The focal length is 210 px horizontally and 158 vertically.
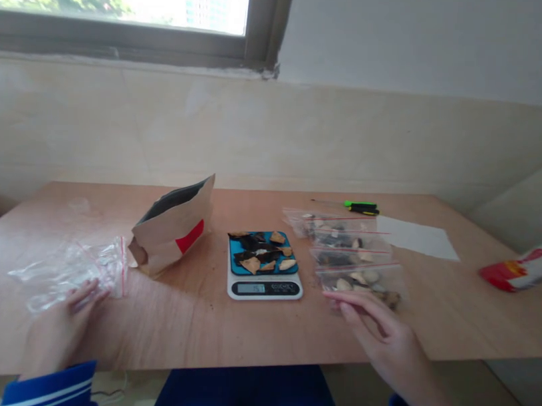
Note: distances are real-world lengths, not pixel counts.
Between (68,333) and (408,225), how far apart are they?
2.427ft

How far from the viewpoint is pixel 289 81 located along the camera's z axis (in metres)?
0.452

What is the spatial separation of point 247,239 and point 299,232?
0.441 feet

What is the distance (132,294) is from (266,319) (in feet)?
0.757

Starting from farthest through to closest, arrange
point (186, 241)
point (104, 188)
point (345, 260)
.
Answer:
point (104, 188)
point (345, 260)
point (186, 241)

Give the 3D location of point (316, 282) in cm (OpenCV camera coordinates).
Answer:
(8.3, 20.0, 42.1)

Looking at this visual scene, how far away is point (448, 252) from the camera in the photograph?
0.572 meters

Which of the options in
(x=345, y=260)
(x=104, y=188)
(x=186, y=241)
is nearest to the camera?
(x=186, y=241)

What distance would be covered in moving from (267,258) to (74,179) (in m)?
0.623

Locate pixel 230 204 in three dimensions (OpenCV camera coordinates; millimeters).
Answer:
(-119, 7, 609)

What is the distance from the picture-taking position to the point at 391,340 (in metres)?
0.229

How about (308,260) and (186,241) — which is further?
(308,260)

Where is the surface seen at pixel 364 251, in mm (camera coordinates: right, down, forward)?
(188, 134, 473)

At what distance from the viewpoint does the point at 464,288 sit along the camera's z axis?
19.37 inches

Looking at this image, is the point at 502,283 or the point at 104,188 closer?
the point at 502,283

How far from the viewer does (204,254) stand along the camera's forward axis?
1.426ft

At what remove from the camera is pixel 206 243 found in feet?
1.503

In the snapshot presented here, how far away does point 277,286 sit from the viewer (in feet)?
1.283

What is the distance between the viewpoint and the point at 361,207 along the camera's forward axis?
66.7 cm

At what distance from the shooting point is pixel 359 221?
0.534 metres

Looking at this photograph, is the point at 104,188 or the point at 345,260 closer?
the point at 345,260

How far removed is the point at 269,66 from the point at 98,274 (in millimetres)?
611

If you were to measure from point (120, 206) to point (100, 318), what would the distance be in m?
0.337
